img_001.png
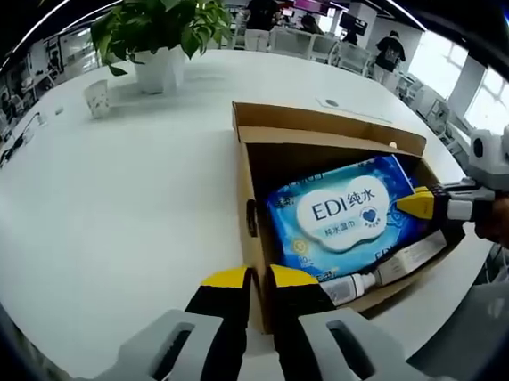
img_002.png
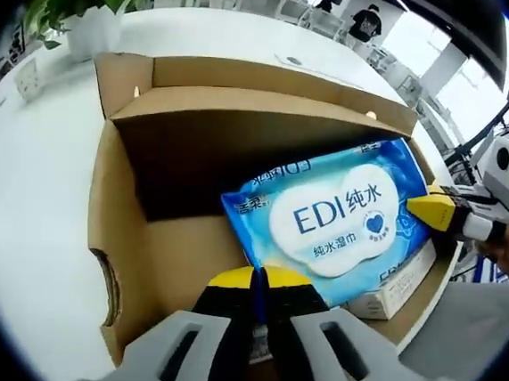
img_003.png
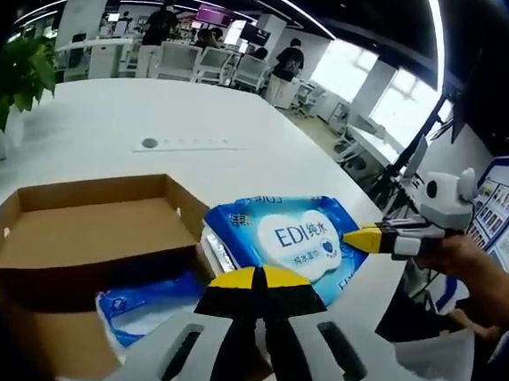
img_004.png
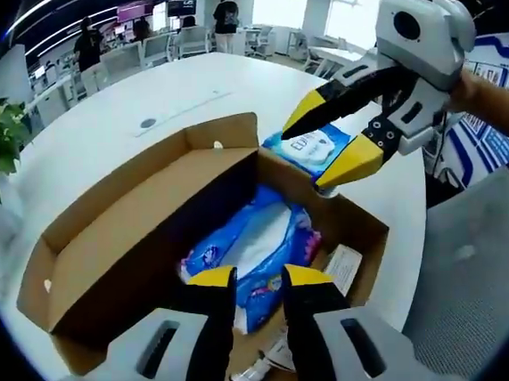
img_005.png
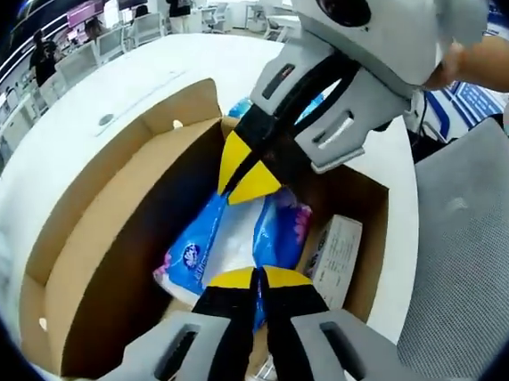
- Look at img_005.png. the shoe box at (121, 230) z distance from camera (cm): 9
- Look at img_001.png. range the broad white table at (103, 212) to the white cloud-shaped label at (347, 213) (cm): 30
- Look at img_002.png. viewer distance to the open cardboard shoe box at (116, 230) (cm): 7
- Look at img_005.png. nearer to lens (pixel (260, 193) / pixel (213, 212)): pixel (260, 193)
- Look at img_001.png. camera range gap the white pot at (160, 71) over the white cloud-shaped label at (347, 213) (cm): 17
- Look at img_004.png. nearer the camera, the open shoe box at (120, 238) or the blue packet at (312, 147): open shoe box
